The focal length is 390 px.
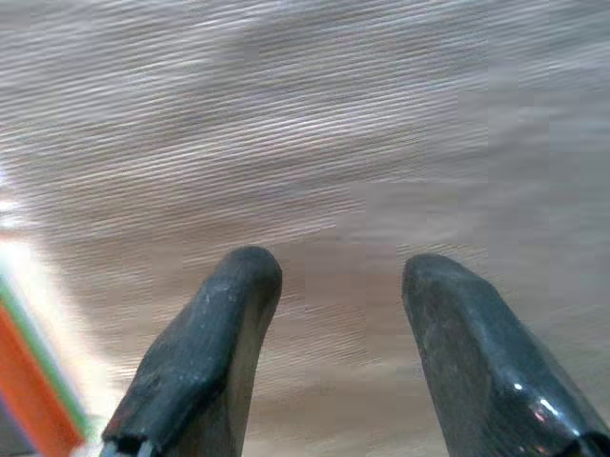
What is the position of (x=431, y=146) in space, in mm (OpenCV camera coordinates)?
(39, -26, 123)

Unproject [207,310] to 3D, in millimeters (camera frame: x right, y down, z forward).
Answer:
(-17, 14, 66)

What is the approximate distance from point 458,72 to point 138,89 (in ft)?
0.313

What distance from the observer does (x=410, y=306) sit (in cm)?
9.5

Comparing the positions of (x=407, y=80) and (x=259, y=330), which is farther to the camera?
(x=407, y=80)

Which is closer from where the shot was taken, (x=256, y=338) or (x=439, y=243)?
(x=256, y=338)

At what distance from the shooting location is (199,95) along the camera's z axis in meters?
0.114

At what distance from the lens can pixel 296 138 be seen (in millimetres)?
120

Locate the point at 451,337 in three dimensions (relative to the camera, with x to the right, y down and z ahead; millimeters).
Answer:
(26, 20, 69)

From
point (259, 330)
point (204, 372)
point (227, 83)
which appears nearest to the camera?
point (204, 372)

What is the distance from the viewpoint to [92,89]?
0.113m

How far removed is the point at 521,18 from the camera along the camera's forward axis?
0.111 meters

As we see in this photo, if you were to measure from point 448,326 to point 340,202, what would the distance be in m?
0.065

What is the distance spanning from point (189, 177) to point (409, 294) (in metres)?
0.077

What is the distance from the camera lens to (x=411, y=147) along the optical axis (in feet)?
0.403

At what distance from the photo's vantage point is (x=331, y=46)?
0.365ft

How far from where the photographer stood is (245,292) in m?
0.073

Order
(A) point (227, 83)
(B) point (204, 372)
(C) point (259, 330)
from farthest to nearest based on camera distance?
(A) point (227, 83) → (C) point (259, 330) → (B) point (204, 372)

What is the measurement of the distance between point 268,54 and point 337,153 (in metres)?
0.036

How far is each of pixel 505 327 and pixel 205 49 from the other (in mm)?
103

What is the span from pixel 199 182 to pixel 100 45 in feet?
0.155

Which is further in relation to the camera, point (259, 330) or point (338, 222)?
point (338, 222)

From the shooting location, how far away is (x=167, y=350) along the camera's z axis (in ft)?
0.199
